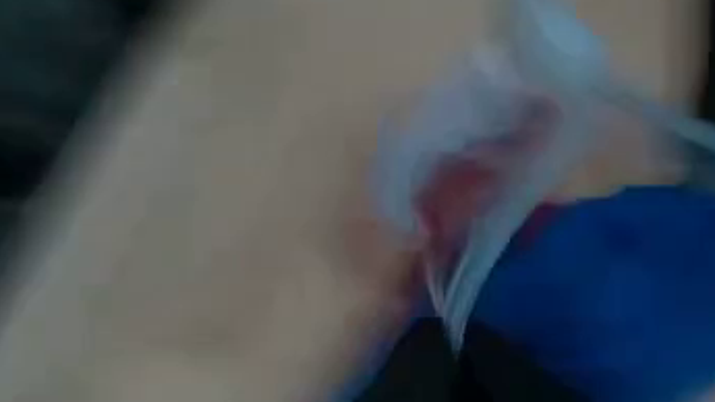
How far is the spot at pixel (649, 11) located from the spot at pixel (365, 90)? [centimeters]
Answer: Measured point to point, the spot at pixel (649, 11) and the spot at pixel (365, 90) are 16.6 cm apart.
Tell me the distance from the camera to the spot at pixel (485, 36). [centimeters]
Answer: From the viewpoint of this photo, the spot at pixel (485, 36) is 36.8 cm away.
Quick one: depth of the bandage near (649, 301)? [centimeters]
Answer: The bandage near (649, 301) is at a depth of 10.8 cm.
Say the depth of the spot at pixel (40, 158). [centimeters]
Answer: The spot at pixel (40, 158) appears at a camera distance of 34.8 cm.
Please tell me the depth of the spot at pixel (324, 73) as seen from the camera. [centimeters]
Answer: In camera coordinates, the spot at pixel (324, 73) has a depth of 36.1 cm.
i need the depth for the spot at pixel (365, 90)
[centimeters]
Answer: The estimated depth of the spot at pixel (365, 90) from the camera is 36.0 cm.
